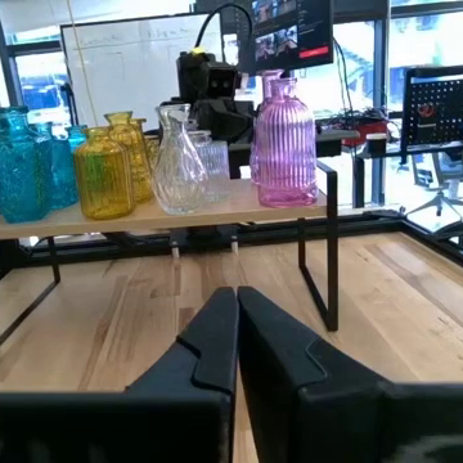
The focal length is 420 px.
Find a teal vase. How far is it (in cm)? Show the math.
Position in the image: (13, 153)
Edges: (13, 107), (13, 221)
Apparent size = 221 - 107 = 114 px
Physical size ≈ 12.7 cm
Distance from the camera = focal length · physical size / apparent size = 420 · 12.7 / 114 = 46.8 cm
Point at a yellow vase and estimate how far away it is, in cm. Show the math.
Position in the image: (102, 156)
Edges: (98, 127), (108, 218)
Apparent size = √((108 - 98)² + (218 - 127)²) = 92 px
Physical size ≈ 10.4 cm
Distance from the camera = focal length · physical size / apparent size = 420 · 10.4 / 92 = 47.5 cm
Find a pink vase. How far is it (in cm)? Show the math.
Position in the image: (284, 126)
Edges: (284, 78), (287, 206)
Apparent size = √((287 - 284)² + (206 - 78)²) = 128 px
Physical size ≈ 13.2 cm
Distance from the camera = focal length · physical size / apparent size = 420 · 13.2 / 128 = 43.3 cm
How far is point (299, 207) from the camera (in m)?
0.432
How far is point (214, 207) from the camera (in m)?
0.461
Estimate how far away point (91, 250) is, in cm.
78.0
